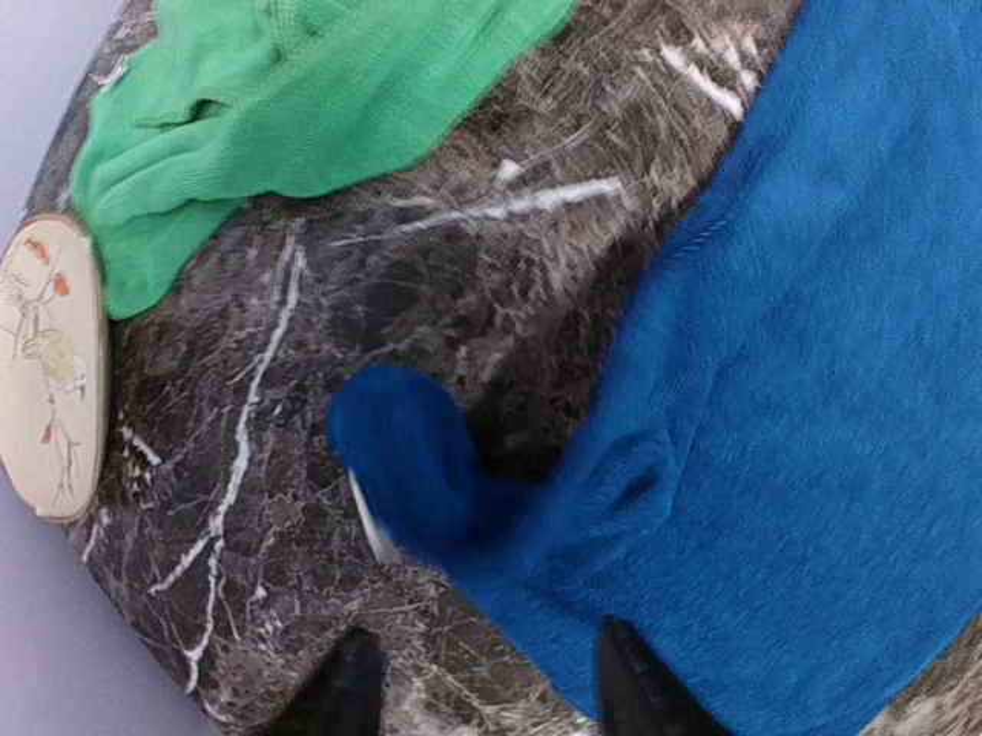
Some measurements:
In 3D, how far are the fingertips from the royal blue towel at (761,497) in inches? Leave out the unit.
4.6
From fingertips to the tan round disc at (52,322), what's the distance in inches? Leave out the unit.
13.2
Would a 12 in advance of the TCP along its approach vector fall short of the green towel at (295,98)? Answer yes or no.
no
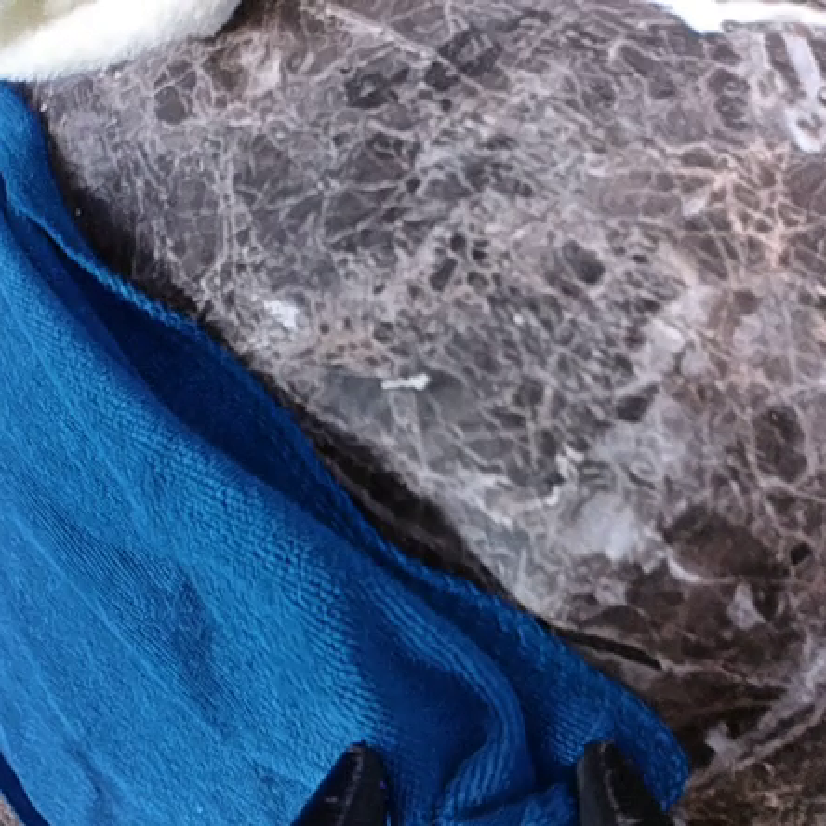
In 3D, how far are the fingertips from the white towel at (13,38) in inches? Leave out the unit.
6.3
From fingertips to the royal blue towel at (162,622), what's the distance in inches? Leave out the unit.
3.1
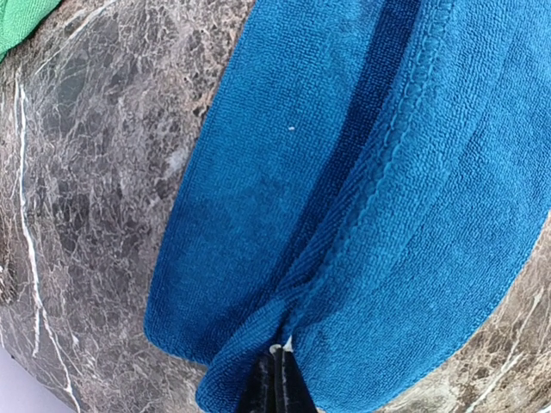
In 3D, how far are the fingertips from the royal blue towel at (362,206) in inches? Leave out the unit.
2.4
